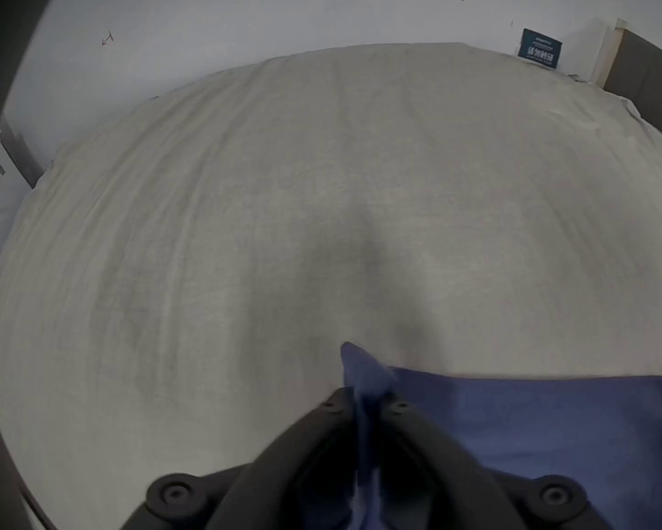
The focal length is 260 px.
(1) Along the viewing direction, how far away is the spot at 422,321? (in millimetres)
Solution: ~121 millimetres
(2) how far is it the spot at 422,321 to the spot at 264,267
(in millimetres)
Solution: ~92 millimetres
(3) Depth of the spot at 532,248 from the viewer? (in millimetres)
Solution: ~134 millimetres
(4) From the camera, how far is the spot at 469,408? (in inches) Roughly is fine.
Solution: ~4 inches
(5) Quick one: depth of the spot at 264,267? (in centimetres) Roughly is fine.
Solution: ~15 centimetres
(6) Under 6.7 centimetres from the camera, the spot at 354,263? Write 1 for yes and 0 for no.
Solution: 0
